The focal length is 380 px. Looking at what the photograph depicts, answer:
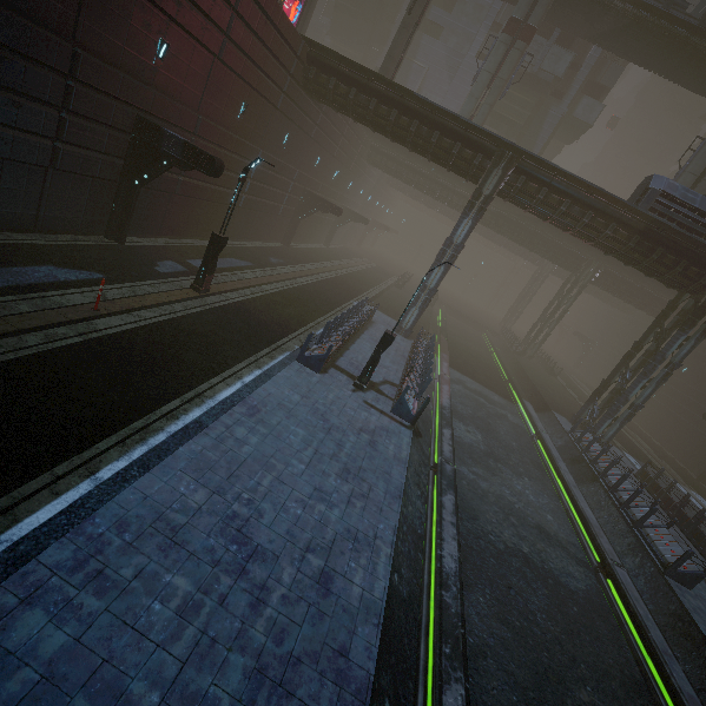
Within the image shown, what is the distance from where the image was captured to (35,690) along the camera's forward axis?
4102 millimetres

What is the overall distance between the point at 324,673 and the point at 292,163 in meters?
28.4

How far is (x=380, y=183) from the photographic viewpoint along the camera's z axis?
52.6 m

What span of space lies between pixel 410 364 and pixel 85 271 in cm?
1277

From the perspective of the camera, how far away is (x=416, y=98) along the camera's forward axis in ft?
65.6

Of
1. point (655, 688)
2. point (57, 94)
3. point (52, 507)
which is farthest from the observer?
point (57, 94)

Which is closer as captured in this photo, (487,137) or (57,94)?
(57,94)

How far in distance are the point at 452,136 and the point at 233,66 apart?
37.9ft

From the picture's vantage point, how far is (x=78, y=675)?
14.3ft

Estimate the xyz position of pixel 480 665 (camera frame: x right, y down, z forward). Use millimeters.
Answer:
(2711, 6661, 8266)

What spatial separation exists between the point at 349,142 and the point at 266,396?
3098 centimetres

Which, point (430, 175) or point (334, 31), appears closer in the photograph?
point (430, 175)

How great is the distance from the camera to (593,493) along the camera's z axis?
1841cm

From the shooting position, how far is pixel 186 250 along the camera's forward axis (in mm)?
18760

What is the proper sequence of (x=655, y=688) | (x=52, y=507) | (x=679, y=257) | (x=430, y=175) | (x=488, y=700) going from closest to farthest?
1. (x=52, y=507)
2. (x=488, y=700)
3. (x=655, y=688)
4. (x=679, y=257)
5. (x=430, y=175)

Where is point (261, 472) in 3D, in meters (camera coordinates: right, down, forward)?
(-2.04, 2.62, 8.39)

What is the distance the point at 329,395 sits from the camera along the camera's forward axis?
12945 millimetres

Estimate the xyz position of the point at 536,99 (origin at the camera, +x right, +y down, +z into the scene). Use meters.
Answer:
(19.27, -26.68, 39.20)

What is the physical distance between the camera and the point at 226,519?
698 cm

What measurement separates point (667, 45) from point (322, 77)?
27043 millimetres

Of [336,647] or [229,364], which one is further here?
[229,364]

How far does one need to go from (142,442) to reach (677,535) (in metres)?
22.3

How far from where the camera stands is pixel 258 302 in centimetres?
1735
